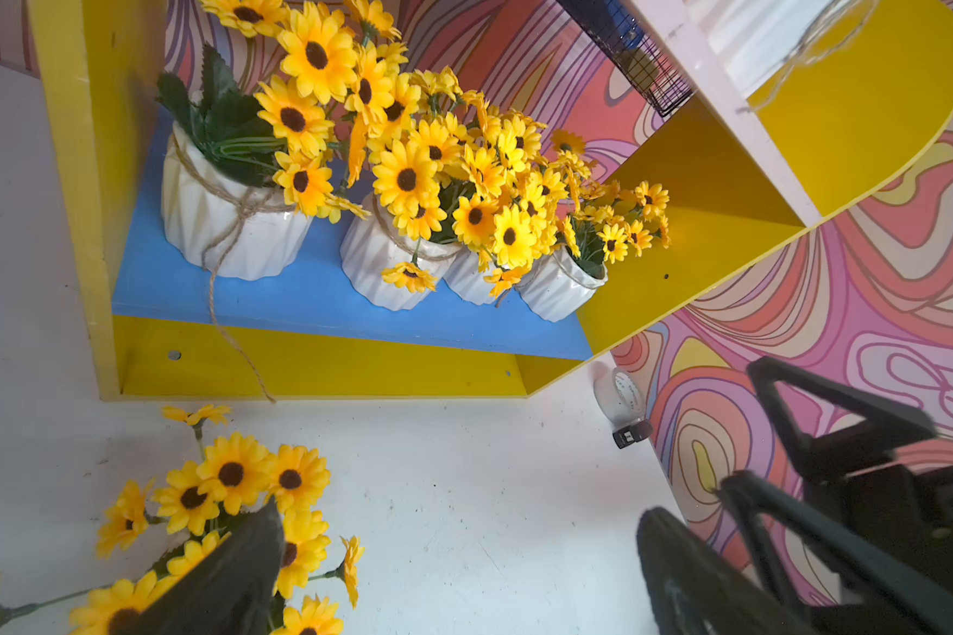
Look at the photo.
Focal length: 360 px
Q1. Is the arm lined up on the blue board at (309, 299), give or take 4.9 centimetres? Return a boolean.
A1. False

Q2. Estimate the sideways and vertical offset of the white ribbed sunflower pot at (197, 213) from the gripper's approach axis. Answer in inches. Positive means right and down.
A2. (-6.1, -1.7)

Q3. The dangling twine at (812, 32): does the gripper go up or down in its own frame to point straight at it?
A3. up

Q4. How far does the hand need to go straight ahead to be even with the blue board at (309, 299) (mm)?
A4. 201

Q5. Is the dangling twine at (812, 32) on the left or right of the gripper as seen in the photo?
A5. right

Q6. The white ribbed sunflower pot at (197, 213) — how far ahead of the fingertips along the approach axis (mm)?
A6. 158

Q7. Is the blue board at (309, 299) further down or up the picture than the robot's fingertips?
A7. Up

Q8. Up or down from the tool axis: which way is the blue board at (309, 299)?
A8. down

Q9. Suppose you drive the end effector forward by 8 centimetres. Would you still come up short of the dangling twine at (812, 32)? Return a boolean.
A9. True

